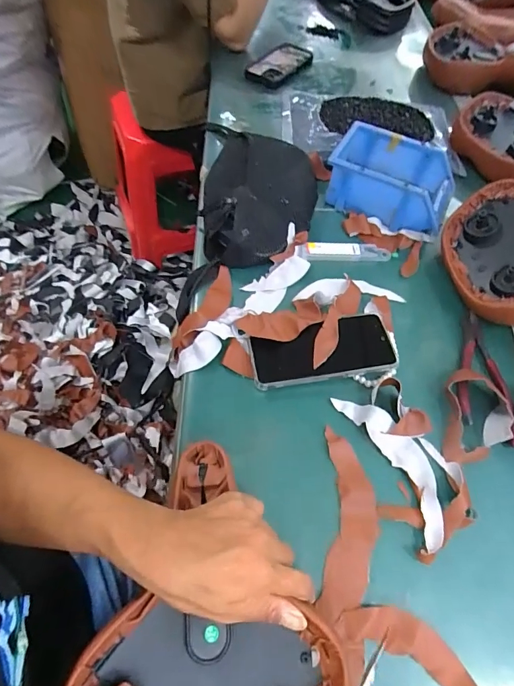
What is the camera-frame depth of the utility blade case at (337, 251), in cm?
53.7
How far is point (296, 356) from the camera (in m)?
0.443
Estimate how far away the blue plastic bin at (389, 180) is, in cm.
57.7
